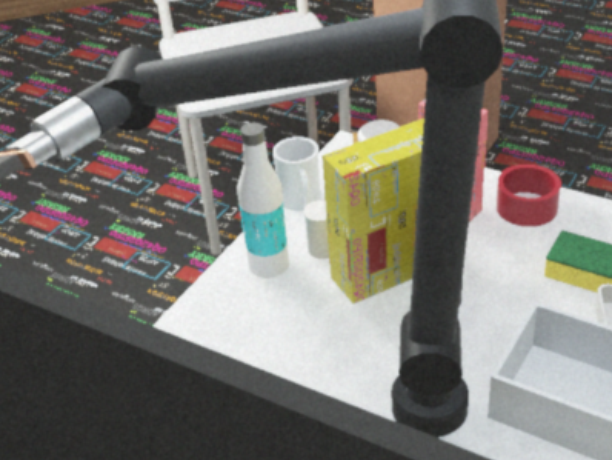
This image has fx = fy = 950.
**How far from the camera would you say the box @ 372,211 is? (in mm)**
1212

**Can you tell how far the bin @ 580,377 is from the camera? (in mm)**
1158

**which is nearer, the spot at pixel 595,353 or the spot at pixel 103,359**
spot at pixel 103,359

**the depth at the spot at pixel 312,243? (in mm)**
1357

